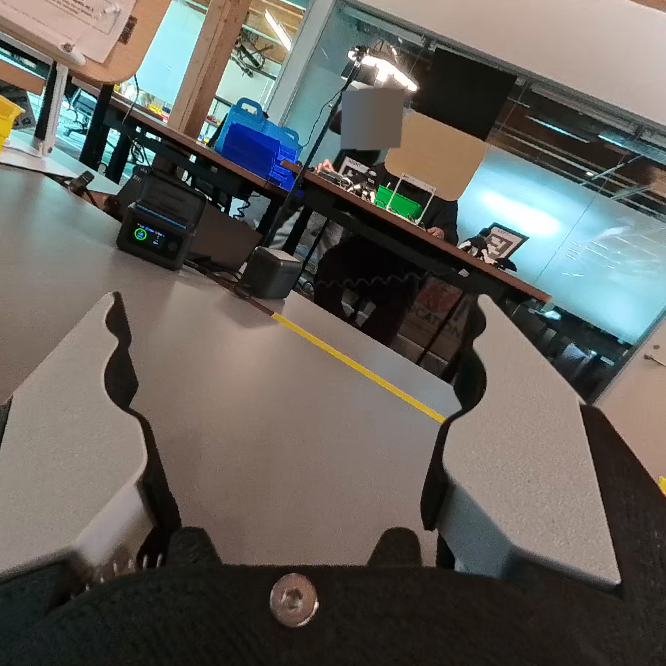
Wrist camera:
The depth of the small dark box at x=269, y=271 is 20 inches.
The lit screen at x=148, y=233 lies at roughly 17 inches from the camera.
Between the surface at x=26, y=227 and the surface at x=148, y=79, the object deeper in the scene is the surface at x=148, y=79.
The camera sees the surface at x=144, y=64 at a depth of 154 inches.
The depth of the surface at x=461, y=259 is 64 inches.
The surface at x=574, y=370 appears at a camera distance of 152 inches.
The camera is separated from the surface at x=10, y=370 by 8 inches.
